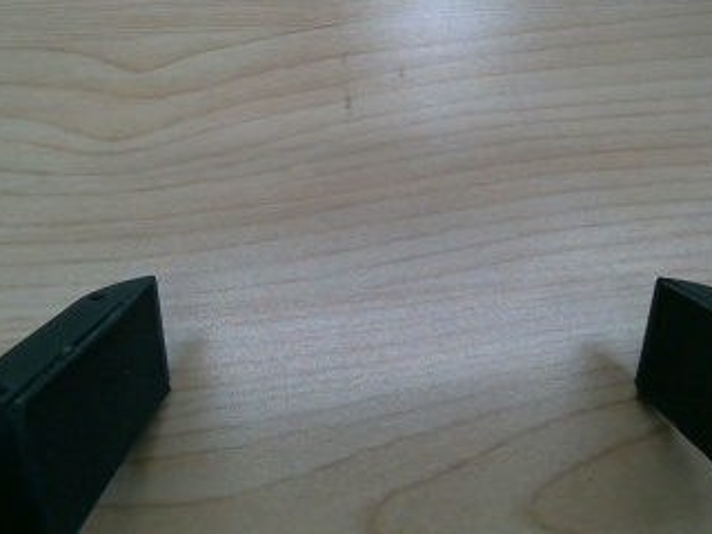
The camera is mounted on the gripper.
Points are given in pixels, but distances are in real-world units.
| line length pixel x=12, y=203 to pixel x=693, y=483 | 6.1 inches. |
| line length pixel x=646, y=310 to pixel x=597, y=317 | 0.4 inches. |
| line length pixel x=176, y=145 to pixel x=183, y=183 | 0.5 inches. |
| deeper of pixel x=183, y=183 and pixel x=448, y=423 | Pixel x=183, y=183. |
